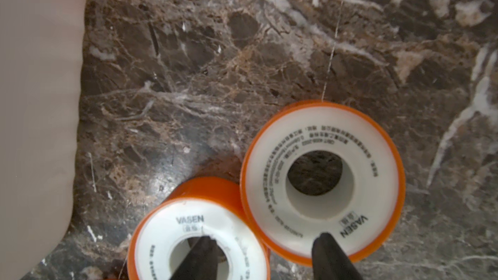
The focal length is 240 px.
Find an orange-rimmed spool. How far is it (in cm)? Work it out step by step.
Location: (358, 211)
Opposite edges: (244, 161), (401, 209)
Size in the image = √((401 − 244)² + (209 − 161)²) = 164 px
Physical size ≈ 7.4 cm
Depth = focal length × physical size / size in the image = 240 × 7.4 / 164 = 10.8 cm
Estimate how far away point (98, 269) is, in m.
0.15
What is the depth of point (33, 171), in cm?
11.5
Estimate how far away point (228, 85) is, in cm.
12.9
